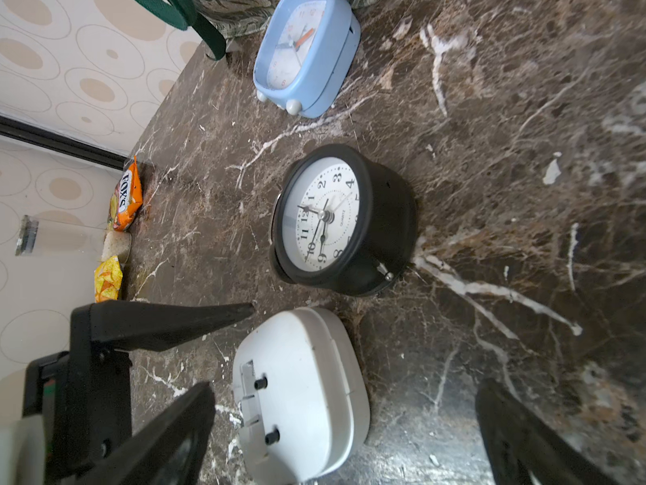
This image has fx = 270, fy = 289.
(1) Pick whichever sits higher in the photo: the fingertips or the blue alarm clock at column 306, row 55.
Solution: The blue alarm clock at column 306, row 55 is higher in the photo.
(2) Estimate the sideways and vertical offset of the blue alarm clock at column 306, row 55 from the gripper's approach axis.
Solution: It's 0.032 m to the left and 0.114 m up in the gripper's frame.
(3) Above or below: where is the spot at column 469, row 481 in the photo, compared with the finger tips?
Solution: The spot at column 469, row 481 appears below the finger tips in the photo.
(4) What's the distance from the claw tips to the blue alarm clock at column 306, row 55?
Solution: Close to 0.227 m.
